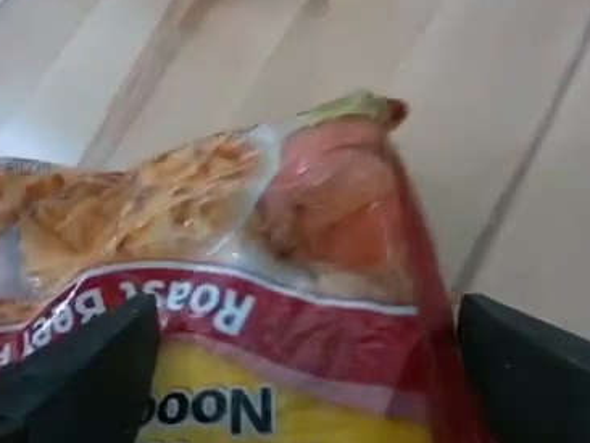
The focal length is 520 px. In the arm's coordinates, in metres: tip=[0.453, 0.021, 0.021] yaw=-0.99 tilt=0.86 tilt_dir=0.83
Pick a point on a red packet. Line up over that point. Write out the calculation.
Red packet: at (224, 332)
Spot straight below the gripper: (310, 316)
Error right in the image ≈ -0.012 m
Error up in the image ≈ -0.006 m
Image right, in the arm's axes = (cos(yaw), sin(yaw)) = (cos(-0.99), sin(-0.99)) = (0.549, -0.836)
Image up, in the arm's axes = (-sin(yaw), cos(yaw)) = (0.836, 0.549)
Move = error right × image right + error up × image up = -0.012 × (0.549, -0.836) + (-0.006) × (0.836, 0.549) = (-0.012, 0.007) m
Goal = tip + move = (0.453, 0.021) + (-0.012, 0.007) = (0.441, 0.028) m
Length of the move = √((-0.012)² + 0.007²) = 0.014 m
Already lined up (within 0.02 m)? 0.014 < 0.02, so yes
